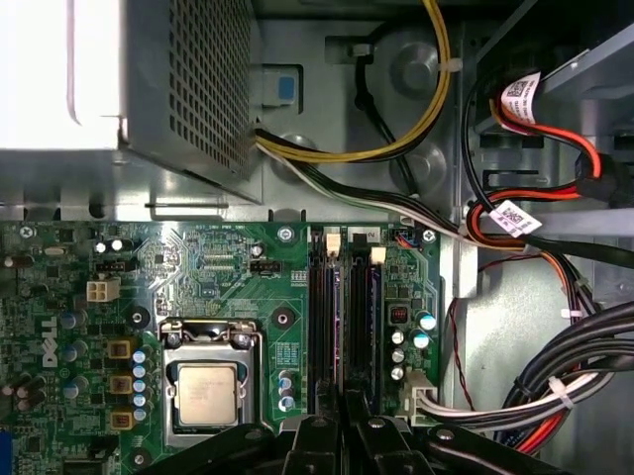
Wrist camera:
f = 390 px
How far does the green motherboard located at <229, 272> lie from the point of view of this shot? 201 mm
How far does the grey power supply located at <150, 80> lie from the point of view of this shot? 67 mm
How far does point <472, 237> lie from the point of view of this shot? 182 mm
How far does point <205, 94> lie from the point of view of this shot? 104 mm
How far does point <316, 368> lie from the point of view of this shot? 197 mm
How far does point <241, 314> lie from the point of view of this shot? 202 mm
